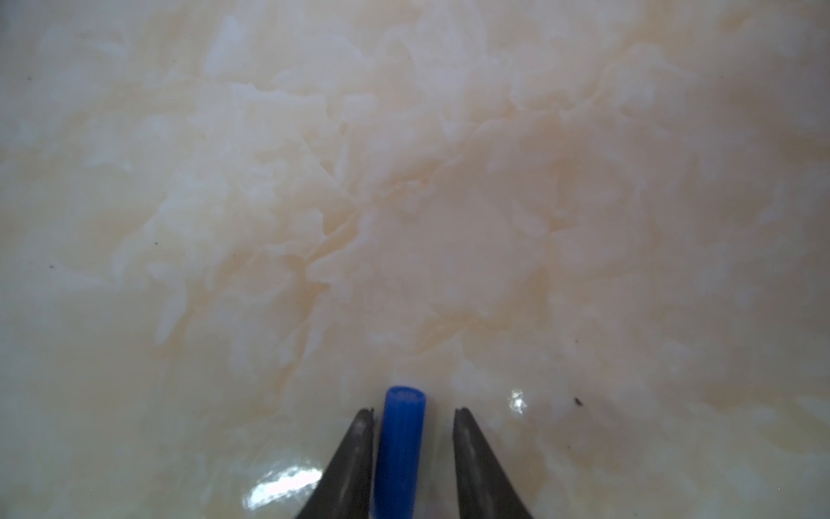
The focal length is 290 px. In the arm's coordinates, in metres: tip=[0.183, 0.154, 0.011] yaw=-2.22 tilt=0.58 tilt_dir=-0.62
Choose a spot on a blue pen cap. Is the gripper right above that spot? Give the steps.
Blue pen cap: pixel (402, 426)
Where the gripper would land: (409, 427)
Offset right in the picture ≈ -0.003 m
Offset up in the picture ≈ 0.002 m
Picture right, in the arm's axes = (cos(yaw), sin(yaw)) = (cos(-2.22), sin(-2.22)) = (-0.605, -0.797)
Picture up, in the arm's axes = (-sin(yaw), cos(yaw)) = (0.797, -0.605)
Move = offset right × picture right + offset up × picture up = -0.003 × (-0.605, -0.797) + 0.002 × (0.797, -0.605) = (0.003, 0.001) m
New position = tip + move = (0.183, 0.154) + (0.003, 0.001) = (0.186, 0.155) m
Distance to move = √(0.003² + 0.001²) = 0.003 m
Lined up (within 0.02 m)? 0.003 < 0.02, so yes
